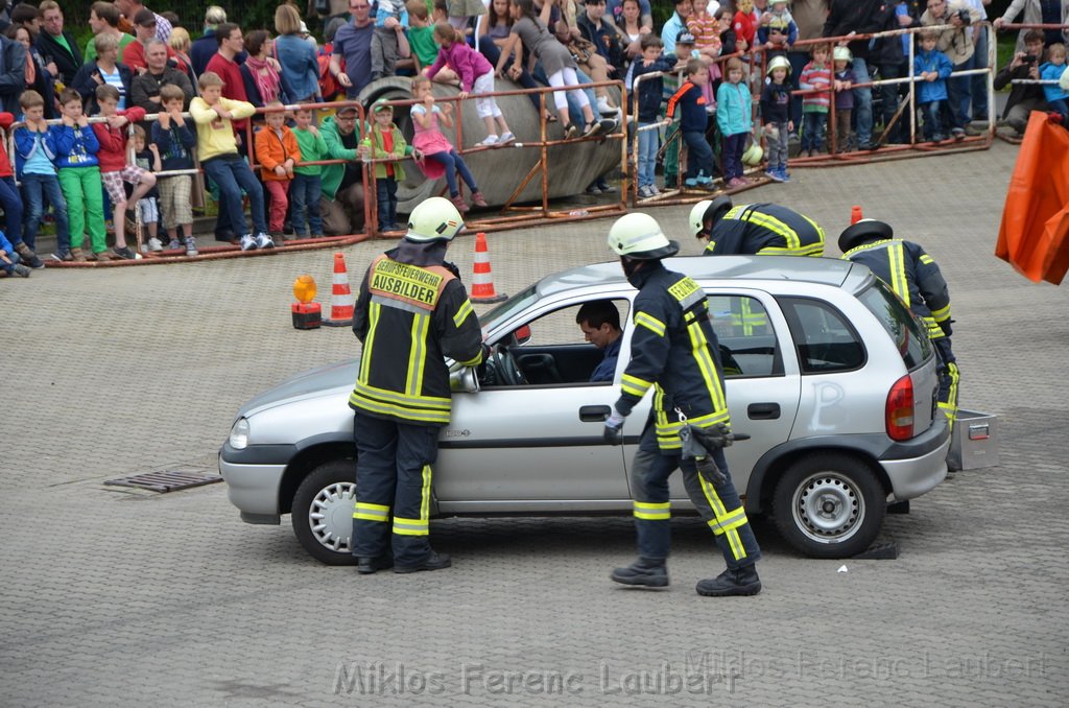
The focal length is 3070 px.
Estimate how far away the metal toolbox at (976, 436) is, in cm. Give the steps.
Edge pixels: (968, 410), (968, 470)
True size ≈ 34.7 cm
Apparent size = 470 − 410 = 60 px
Distance = focal length × true size / apparent size = 3070 × 34.7 / 60 = 1775.5 cm
